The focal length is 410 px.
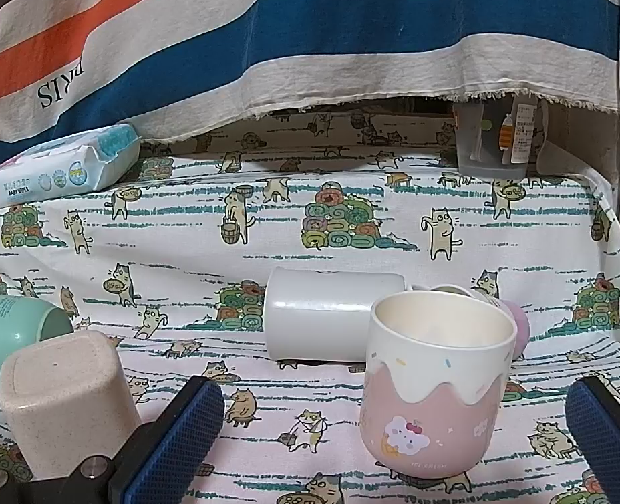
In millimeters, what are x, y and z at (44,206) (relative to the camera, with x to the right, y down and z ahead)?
(-321, -53, 413)

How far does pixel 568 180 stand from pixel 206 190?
37.5 centimetres

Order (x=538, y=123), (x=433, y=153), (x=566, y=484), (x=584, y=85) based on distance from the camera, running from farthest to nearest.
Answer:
(x=433, y=153)
(x=538, y=123)
(x=584, y=85)
(x=566, y=484)

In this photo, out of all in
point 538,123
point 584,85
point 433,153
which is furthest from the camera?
point 433,153

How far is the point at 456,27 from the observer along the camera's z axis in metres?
0.312

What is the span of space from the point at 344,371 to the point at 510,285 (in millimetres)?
196

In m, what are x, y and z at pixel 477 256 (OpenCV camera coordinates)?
(0.165, 0.004, 0.384)

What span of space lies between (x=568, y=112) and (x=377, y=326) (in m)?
0.409

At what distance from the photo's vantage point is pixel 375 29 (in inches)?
13.60

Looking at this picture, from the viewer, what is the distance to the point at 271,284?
330mm

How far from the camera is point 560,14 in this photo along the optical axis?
0.261 meters

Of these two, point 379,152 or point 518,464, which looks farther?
point 379,152

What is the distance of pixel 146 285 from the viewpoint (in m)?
0.427

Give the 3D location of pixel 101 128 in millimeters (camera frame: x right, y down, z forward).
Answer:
(-283, -159, 477)

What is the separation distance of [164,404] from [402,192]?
28.0cm

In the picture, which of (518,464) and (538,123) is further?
(538,123)

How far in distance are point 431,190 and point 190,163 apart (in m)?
0.292

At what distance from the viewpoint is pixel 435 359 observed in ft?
0.592

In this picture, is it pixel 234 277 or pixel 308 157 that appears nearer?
pixel 234 277

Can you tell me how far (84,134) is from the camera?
45.2cm

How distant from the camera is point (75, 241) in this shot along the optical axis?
16.47 inches

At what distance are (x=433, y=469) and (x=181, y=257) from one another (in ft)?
1.016

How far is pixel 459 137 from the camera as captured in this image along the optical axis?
382 mm
